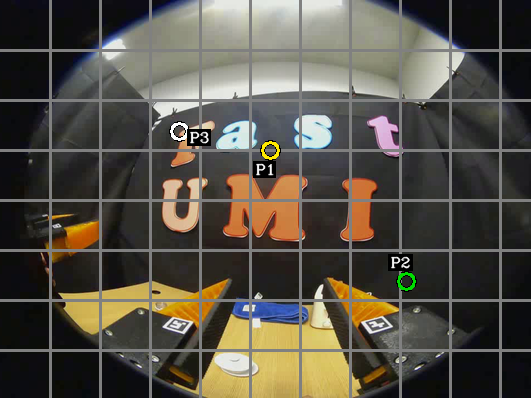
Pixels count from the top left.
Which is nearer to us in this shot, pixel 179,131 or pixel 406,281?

Pixel 406,281

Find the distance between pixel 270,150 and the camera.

Approximately 0.808 m

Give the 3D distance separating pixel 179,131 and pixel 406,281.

Approximately 1.585 m

